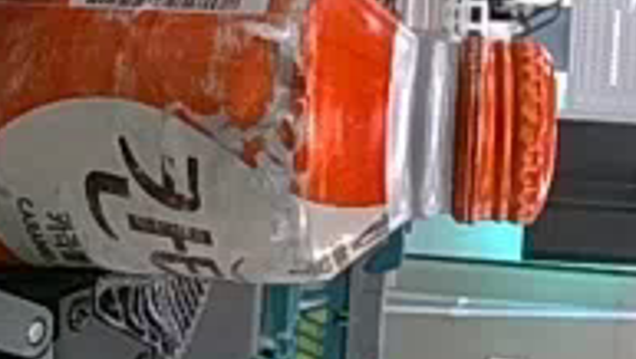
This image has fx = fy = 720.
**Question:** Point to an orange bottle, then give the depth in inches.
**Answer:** (347, 107), 5.3 inches

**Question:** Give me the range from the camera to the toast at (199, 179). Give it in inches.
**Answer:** This photo doesn't show any toast.

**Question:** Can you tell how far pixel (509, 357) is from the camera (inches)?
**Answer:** 86.8 inches

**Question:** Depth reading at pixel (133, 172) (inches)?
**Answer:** 5.5 inches

